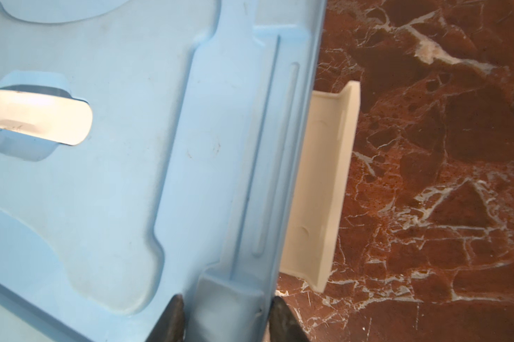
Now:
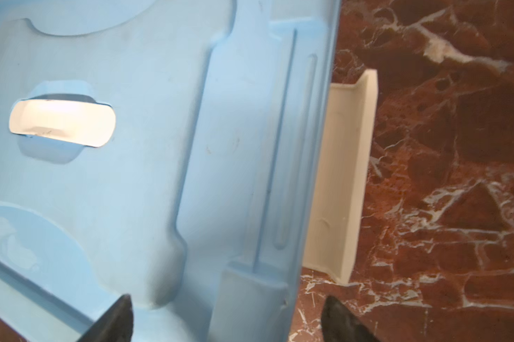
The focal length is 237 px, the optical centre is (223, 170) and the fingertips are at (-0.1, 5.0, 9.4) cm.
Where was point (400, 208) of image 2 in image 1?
[392, 206]
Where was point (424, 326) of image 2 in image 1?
[416, 320]
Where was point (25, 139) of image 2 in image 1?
out of view
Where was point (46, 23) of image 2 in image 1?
[18, 8]
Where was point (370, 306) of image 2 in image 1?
[364, 303]
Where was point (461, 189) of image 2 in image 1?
[450, 187]
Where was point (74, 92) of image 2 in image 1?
[48, 84]
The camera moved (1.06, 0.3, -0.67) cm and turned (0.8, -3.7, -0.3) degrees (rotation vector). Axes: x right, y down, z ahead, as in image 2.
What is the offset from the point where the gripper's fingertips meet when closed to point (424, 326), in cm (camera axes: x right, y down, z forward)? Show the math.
In image 1: (416, 320)
Lens distortion: small
Corrected for the turn = (416, 320) rotated by (-0.8, 3.7, 0.3) degrees = (444, 335)
Shift in x = 444 - 424 = 20 px
Pixels from centre = 444 - 223 = 221 px
Depth = (focal length * move right - pixels from centre * move ahead) / shift = (237 * 1.06 - 221 * (-0.67)) / 20 = (251.22 - (-148.07)) / 20 = 399.29 / 20 = 20.0 cm
Right of the camera: about 17.1 cm
Down from the camera: about 12.4 cm
Offset = (right, down, depth) - fingertips = (17.1, 12.4, 20.0) - (-0.1, 5.0, 9.4) = (17.2, 7.4, 10.6) cm
Between the fingers? no
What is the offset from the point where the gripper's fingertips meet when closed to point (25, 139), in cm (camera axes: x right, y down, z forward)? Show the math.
In image 1: out of view, so can't triangulate
Depth: about 16.8 cm
Right of the camera = (x - centre x) * depth / focal length = (25 - 223) * 16.8 / 237 = -14.0 cm
Down from the camera = (y - centre y) * depth / focal length = (139 - 170) * 16.8 / 237 = -2.2 cm
Offset = (right, down, depth) - fingertips = (-14.0, -2.2, 16.8) - (-0.1, 5.0, 9.4) = (-13.9, -7.2, 7.4) cm
Between the fingers? no
